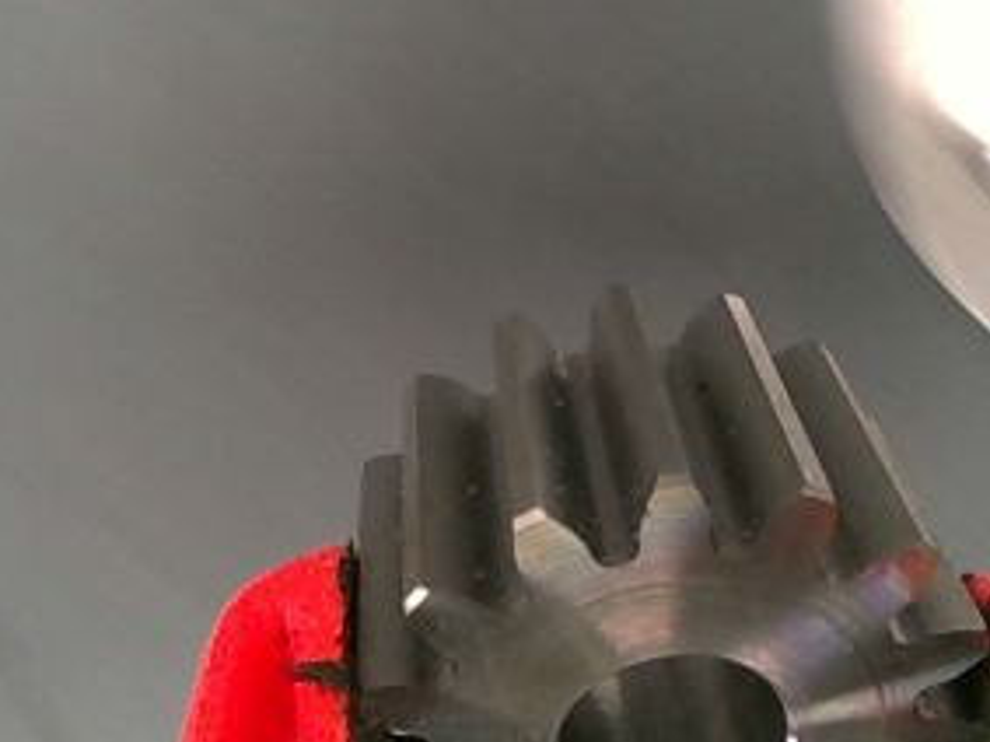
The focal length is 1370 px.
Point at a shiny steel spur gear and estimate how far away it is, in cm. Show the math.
Pixel: (666, 624)
Edges: (361, 684), (939, 563)
Apparent size = √((939 - 361)² + (684 - 563)²) = 591 px
Actual size ≈ 3.5 cm
Depth = focal length · actual size / apparent size = 1370 · 3.5 / 591 = 8.1 cm
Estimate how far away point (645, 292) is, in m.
0.188
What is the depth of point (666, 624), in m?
0.082
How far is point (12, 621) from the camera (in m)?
0.209
